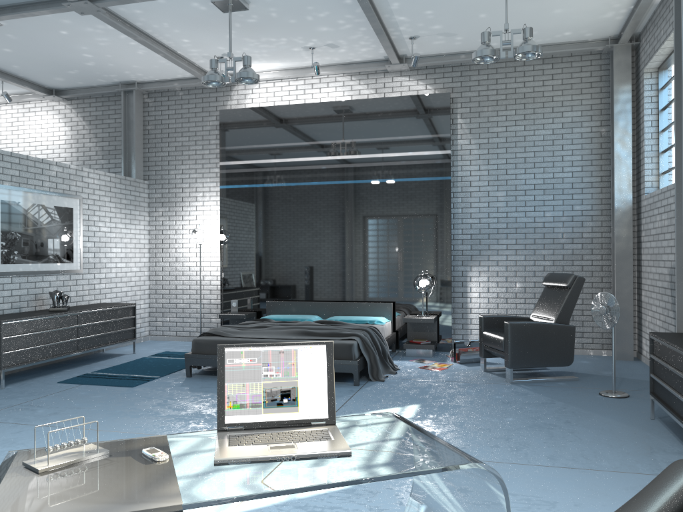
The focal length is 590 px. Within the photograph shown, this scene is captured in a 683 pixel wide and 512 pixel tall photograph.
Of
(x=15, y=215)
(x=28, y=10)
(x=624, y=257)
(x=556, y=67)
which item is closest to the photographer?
(x=28, y=10)

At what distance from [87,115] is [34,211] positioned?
125 inches

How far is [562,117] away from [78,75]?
6.91 metres

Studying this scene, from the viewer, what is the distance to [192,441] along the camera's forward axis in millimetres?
1834

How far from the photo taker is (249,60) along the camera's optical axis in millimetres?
6145

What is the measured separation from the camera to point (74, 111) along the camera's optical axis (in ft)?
31.7

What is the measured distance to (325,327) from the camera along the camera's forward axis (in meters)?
6.65

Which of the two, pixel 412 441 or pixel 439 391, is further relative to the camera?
pixel 439 391

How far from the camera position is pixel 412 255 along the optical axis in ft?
26.5

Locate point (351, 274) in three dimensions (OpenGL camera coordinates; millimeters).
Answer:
(145, -258, -8307)

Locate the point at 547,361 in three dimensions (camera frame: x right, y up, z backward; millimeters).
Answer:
(2102, -1076, -6023)

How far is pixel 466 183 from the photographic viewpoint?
805 cm

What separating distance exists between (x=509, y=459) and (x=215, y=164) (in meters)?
6.61

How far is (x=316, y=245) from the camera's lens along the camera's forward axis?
8.44 m

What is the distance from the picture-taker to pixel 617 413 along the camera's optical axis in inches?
190

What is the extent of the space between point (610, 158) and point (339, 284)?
12.9 ft

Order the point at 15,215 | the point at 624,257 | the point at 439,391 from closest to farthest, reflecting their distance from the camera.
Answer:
1. the point at 439,391
2. the point at 15,215
3. the point at 624,257

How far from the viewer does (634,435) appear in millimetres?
4218

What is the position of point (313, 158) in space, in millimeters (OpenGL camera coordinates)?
(-396, 1397, -8454)

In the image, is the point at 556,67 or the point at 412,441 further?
the point at 556,67

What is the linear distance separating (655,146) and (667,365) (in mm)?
3780

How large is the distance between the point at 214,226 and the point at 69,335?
113 inches

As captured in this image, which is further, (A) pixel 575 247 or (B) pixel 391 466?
(A) pixel 575 247
